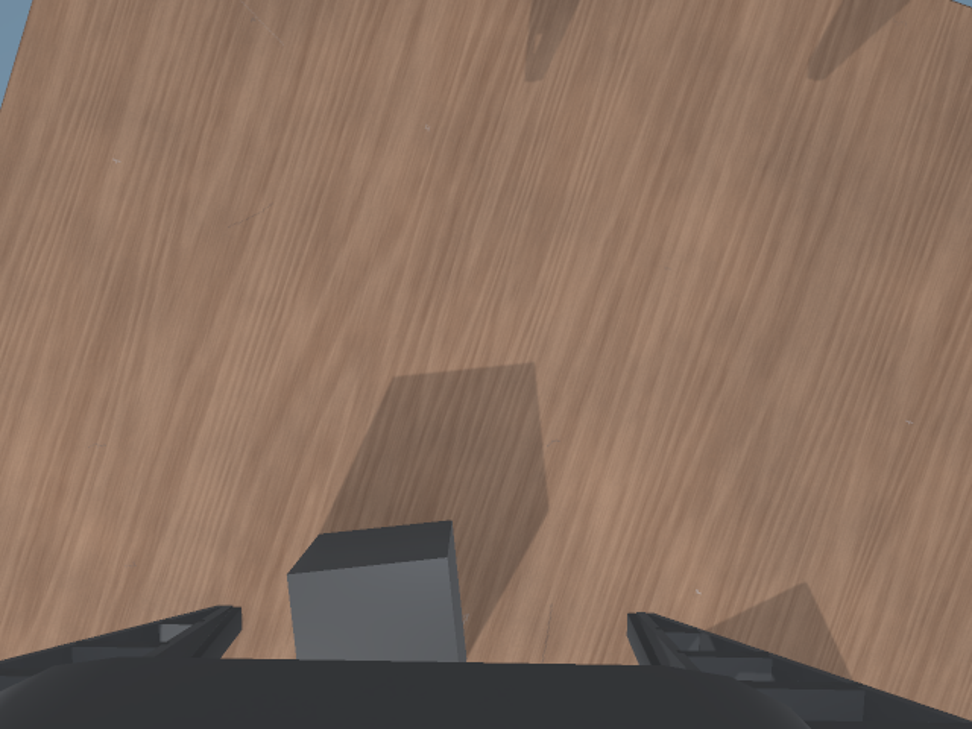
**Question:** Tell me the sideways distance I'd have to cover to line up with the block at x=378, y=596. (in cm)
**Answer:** left 2.2 centimetres

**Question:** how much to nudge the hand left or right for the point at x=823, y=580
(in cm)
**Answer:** right 13.7 centimetres

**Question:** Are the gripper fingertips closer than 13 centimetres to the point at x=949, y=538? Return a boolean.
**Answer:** false

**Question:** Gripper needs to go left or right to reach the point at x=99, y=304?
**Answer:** left

